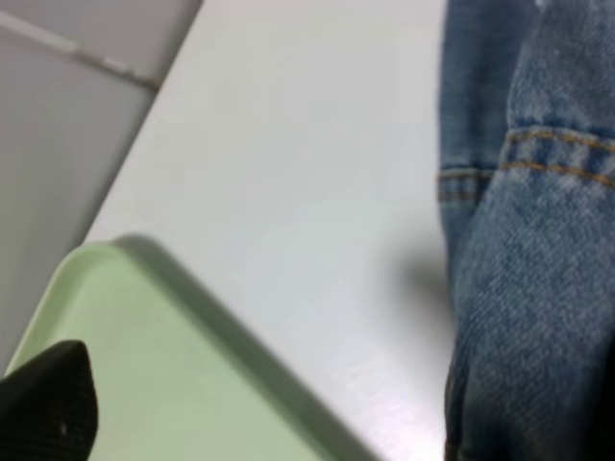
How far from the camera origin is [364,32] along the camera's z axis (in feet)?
0.674

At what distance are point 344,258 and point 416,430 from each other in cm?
5.9

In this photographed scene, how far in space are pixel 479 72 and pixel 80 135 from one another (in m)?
0.194

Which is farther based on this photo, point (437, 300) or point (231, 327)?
point (231, 327)

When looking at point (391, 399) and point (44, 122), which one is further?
point (44, 122)

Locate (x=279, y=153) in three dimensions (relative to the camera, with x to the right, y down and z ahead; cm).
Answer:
(-1.0, -2.8, 22.0)

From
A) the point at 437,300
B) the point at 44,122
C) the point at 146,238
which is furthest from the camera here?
the point at 44,122

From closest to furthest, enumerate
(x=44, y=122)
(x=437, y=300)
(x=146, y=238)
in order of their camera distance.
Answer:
(x=437, y=300)
(x=146, y=238)
(x=44, y=122)

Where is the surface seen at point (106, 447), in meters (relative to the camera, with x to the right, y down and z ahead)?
(-0.085, 0.093, 0.251)

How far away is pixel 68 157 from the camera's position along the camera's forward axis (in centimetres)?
28.9

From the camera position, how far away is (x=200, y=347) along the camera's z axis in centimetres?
22.9

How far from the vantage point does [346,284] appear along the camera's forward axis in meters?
0.198

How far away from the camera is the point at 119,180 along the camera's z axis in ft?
0.889

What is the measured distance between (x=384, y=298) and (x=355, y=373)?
27mm

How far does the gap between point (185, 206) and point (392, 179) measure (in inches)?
3.65

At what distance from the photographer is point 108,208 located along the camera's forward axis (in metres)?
0.267

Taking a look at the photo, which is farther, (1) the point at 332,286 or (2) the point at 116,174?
(2) the point at 116,174

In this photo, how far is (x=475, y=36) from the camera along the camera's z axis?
0.592 feet

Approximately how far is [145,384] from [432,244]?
134mm

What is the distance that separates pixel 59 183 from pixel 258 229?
128 mm

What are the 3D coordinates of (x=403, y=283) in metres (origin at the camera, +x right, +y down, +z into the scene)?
(0.031, 0.018, 0.188)

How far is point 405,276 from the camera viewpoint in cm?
18.8

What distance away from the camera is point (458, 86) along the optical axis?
0.598 feet
